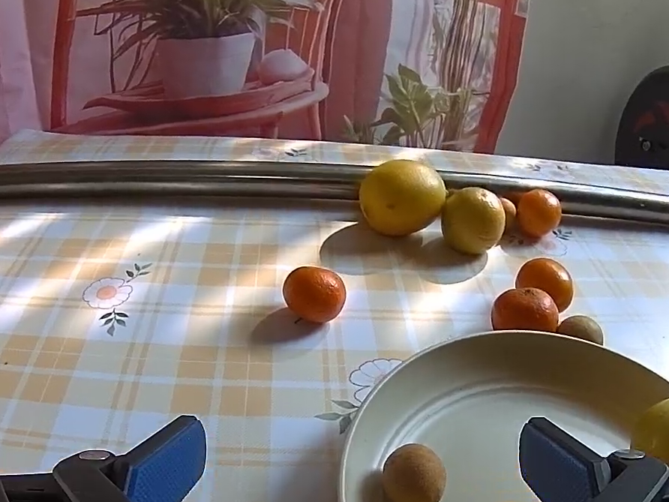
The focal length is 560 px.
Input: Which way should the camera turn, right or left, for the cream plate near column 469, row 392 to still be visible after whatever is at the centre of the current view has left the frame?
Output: right
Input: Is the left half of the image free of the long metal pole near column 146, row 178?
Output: no
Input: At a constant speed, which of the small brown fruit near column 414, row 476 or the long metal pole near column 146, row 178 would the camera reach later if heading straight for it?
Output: the long metal pole
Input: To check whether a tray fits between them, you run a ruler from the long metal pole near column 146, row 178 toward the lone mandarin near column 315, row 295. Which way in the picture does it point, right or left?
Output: right
